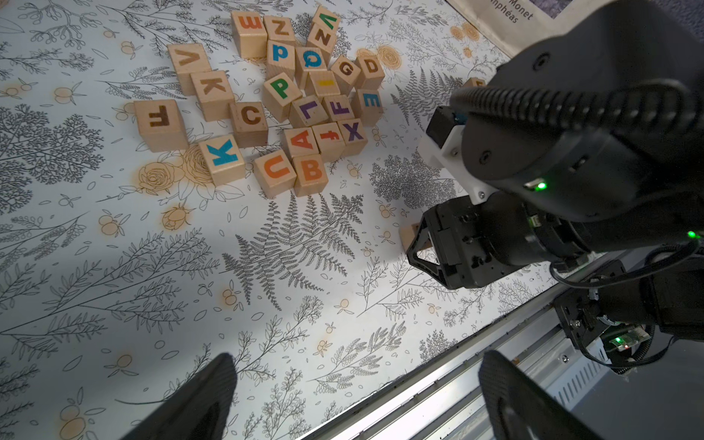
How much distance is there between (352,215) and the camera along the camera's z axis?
0.291 meters

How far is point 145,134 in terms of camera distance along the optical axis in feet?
0.689

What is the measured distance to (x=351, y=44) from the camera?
1.175 ft

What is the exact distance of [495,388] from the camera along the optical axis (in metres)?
0.084

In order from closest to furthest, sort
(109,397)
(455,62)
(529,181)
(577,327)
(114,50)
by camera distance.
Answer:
1. (529,181)
2. (109,397)
3. (114,50)
4. (577,327)
5. (455,62)

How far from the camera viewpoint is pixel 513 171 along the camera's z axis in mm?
99

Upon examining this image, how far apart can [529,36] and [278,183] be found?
525mm

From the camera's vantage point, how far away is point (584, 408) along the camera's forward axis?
13.22 inches

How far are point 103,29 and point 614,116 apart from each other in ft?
1.278

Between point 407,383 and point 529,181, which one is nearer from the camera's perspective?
point 529,181

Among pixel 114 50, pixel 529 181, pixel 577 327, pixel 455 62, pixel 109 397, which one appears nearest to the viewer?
pixel 529 181

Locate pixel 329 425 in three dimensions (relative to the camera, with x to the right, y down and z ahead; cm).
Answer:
(-2.0, 17.5, 23.2)

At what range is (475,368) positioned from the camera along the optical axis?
0.299m

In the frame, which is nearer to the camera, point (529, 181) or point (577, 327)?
point (529, 181)

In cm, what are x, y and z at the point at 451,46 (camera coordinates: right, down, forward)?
(17.4, -28.4, 43.9)

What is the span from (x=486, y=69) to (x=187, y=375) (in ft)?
1.936

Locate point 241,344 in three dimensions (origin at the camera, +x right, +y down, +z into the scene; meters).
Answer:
(-0.096, 0.102, 0.222)

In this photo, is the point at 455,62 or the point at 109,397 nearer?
the point at 109,397

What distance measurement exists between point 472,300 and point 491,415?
260mm

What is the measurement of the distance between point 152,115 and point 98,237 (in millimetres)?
103

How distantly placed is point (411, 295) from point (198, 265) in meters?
0.220

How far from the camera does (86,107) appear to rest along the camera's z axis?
8.87 inches

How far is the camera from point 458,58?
1.438 ft
